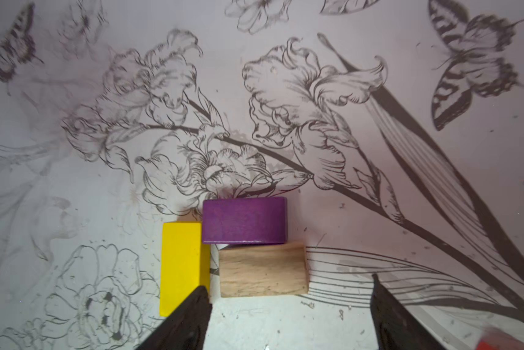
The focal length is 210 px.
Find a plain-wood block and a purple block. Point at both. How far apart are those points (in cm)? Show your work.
Plain-wood block: at (264, 270), depth ≈ 13.8 cm
Purple block: at (247, 220), depth ≈ 14.3 cm
Offset in the image plane ≈ 3.3 cm
Depth offset = 14.3 − 13.8 = 0.5 cm
Total distance = √(offset in the image plane² + depth offset²) = √(3.3² + 0.5²) = 3.3 cm
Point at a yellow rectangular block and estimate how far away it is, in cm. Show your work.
Position in the image: (184, 252)
Edges: (161, 268), (209, 270)
Size in the image = √((209 − 161)² + (270 − 268)²) = 48 px
Real size ≈ 3.3 cm
Depth = focal length × real size ÷ size in the image = 210 × 3.3 ÷ 48 = 14.4 cm
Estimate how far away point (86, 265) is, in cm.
17.2
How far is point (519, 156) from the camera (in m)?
0.135
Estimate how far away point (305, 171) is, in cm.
15.4
